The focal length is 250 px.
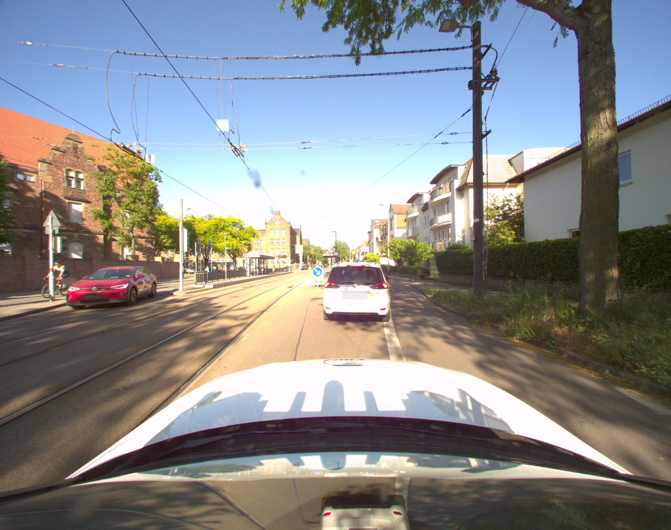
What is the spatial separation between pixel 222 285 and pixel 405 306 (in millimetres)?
14871

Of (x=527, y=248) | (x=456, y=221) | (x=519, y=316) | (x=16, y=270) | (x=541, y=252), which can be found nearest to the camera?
(x=519, y=316)

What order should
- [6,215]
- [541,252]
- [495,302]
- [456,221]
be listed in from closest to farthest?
1. [495,302]
2. [541,252]
3. [6,215]
4. [456,221]

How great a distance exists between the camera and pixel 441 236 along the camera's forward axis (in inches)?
1102

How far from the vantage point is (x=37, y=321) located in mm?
7506

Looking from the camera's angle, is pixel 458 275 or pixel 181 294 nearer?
pixel 181 294

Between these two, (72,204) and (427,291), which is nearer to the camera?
(427,291)

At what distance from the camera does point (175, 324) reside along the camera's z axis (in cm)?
687

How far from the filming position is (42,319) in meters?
7.76

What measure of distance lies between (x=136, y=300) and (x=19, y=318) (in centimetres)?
303

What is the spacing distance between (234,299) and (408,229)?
33.3 m

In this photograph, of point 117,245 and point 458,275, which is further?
point 117,245

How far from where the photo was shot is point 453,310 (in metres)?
8.25

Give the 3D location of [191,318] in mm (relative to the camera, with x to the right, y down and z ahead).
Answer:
(-4509, 1638, 7638)

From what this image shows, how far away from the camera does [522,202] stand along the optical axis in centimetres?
1907

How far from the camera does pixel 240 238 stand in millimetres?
56018

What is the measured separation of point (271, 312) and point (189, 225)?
55.4 metres

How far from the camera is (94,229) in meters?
32.1

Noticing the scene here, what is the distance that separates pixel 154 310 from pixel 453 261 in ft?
52.7

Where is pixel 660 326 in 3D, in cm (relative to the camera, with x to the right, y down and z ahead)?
(472, 91, 370)

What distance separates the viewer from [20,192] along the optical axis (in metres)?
27.4

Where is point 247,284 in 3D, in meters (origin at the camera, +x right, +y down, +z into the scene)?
(-8.33, 1.81, 22.55)

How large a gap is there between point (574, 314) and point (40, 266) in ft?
86.0
